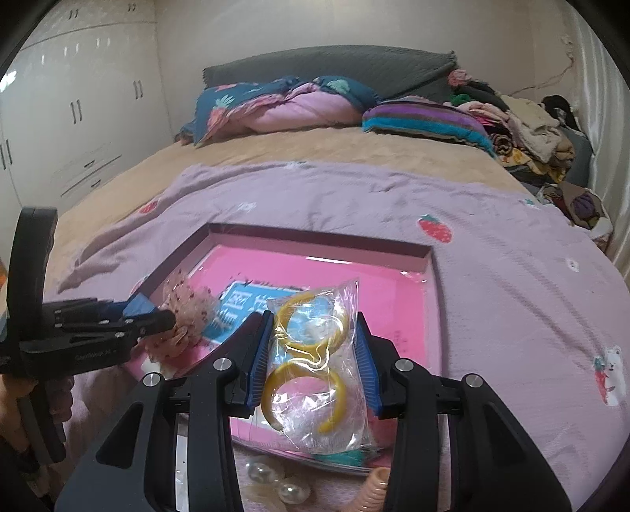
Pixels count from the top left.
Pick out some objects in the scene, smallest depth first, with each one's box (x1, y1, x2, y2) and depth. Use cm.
- pink box: [127, 224, 444, 379], 23.8 cm
- striped pillow: [362, 96, 495, 157], 85.3 cm

